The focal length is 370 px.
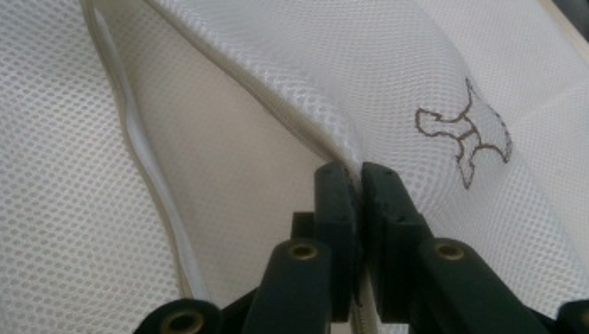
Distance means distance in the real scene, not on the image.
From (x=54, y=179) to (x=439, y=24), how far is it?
29.5 cm

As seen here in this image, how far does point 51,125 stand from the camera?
0.20 metres

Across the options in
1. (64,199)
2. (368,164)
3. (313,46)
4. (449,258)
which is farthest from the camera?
(313,46)

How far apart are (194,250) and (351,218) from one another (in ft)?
0.45

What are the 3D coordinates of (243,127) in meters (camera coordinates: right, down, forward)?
(-0.030, -0.024, 0.223)

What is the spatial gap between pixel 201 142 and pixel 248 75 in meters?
0.08

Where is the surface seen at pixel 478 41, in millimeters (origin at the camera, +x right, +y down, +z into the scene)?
(159, -108, 305)

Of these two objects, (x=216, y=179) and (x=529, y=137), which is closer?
(x=216, y=179)

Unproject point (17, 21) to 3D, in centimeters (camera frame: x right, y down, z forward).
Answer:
(-15.1, -8.0, 21.1)

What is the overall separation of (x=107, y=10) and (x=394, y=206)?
0.22 meters

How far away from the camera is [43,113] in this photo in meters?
0.20

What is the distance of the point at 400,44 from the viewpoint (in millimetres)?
256

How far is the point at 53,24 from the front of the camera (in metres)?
0.21

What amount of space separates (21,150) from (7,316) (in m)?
0.08

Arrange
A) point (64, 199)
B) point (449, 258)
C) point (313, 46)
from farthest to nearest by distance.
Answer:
point (313, 46) > point (64, 199) > point (449, 258)

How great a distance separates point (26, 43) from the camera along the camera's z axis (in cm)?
21.0

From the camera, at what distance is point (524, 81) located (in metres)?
0.30

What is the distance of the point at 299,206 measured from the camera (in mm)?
214

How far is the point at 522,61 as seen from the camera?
0.31 m

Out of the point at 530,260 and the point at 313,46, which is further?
the point at 313,46

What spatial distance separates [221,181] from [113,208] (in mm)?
56

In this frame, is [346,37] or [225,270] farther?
[346,37]

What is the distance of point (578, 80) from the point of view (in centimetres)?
31.3
